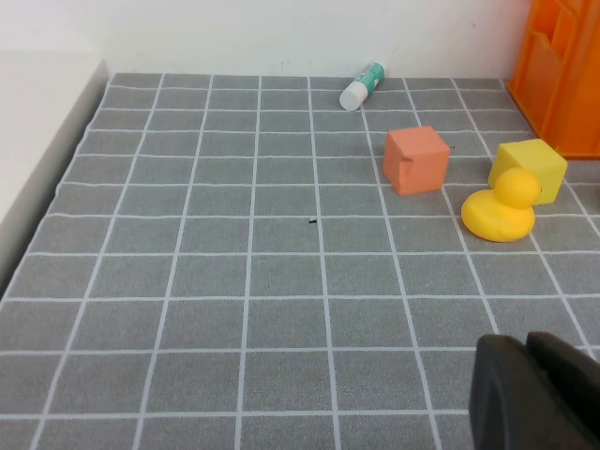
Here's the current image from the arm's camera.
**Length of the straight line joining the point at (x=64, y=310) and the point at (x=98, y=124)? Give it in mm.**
240 mm

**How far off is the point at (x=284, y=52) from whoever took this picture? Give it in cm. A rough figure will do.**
61 cm

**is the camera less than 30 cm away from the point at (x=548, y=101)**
no

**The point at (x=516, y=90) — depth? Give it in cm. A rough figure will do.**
56 cm

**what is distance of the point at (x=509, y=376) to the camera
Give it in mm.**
92 mm

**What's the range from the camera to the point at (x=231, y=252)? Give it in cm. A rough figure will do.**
40 cm

